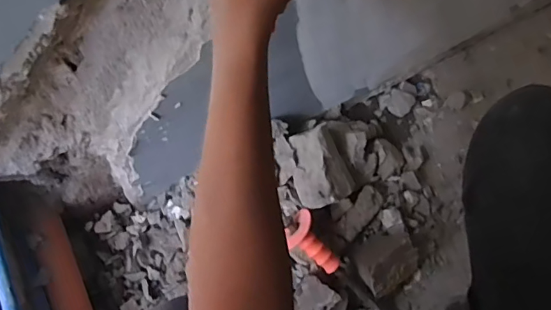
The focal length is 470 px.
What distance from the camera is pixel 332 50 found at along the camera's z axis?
702 mm

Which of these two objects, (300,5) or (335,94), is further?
(335,94)

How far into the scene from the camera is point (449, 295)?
815mm

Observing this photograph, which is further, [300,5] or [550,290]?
[300,5]

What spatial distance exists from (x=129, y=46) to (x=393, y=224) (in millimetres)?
529

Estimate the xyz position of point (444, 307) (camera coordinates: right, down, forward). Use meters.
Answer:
(0.291, 0.263, 0.806)

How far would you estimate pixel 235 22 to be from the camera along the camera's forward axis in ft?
1.024

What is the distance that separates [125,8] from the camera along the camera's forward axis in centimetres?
51.1

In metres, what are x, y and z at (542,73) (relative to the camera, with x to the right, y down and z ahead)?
(0.535, -0.163, 0.930)

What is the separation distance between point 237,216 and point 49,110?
40.5 centimetres

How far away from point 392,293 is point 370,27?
0.447m

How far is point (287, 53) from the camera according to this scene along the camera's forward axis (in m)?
0.669

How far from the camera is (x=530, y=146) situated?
435 millimetres

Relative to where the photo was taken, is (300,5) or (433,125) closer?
(300,5)

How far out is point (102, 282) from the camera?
806mm

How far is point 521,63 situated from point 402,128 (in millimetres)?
277

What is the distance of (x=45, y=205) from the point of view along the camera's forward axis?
2.619 ft

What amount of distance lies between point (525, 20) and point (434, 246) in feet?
1.694

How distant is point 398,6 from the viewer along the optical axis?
2.234 ft

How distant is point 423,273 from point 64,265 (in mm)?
607

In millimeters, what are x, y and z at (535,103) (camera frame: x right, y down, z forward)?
(244, -48, 437)

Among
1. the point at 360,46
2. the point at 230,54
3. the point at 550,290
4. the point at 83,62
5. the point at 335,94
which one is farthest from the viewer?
the point at 335,94

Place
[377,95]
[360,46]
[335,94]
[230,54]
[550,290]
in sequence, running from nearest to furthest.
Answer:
[230,54] → [550,290] → [360,46] → [335,94] → [377,95]
